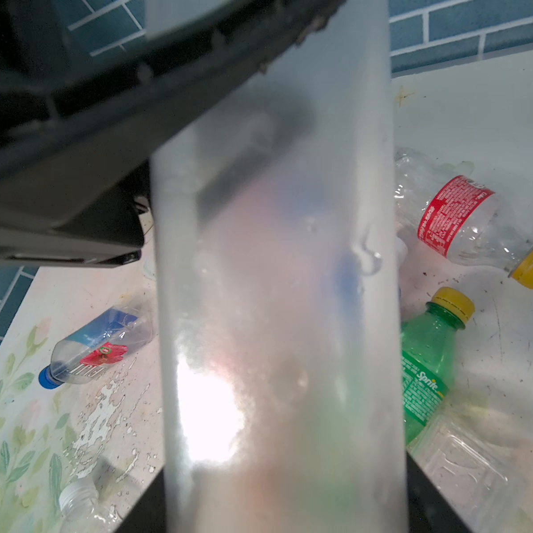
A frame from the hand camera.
Q: Relative to where the hand is now, is the green bottle at [430, 332] left or right? Use a full sentence.
A: Relative to the gripper, the green bottle at [430, 332] is on the right.
Q: How far is the green bottle at [430, 332] from me, looking through this camera? Roughly is fine. Use a full sentence.
A: In this image, the depth of the green bottle at [430, 332] is roughly 9 inches.
